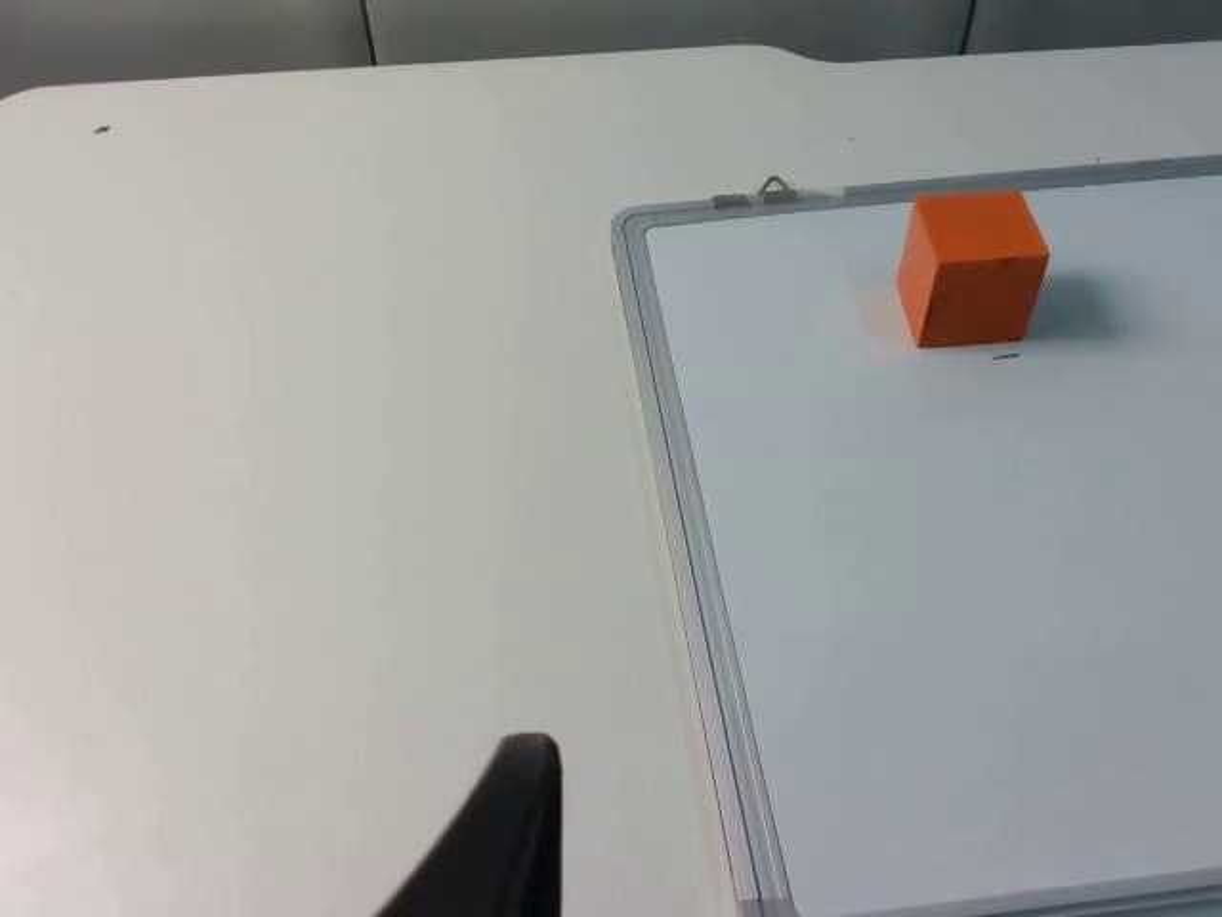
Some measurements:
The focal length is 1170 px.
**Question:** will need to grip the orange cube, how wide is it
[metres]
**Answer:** 0.069 meters

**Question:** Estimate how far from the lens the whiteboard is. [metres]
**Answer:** 0.474 meters

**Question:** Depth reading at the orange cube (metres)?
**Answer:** 0.508 meters

